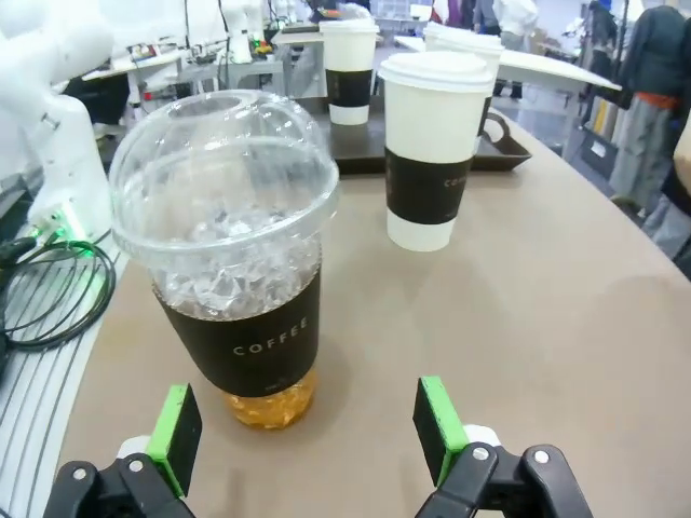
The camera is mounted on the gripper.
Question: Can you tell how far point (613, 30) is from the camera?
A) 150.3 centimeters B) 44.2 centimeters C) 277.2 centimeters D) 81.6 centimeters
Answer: C

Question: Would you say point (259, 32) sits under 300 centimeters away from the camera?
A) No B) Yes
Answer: B

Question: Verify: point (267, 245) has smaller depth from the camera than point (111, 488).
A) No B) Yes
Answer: A

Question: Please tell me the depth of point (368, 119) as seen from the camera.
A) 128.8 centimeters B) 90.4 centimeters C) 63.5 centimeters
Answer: C

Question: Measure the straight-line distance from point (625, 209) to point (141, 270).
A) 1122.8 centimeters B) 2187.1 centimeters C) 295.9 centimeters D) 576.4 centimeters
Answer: C

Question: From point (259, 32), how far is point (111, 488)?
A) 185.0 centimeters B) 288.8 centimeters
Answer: B

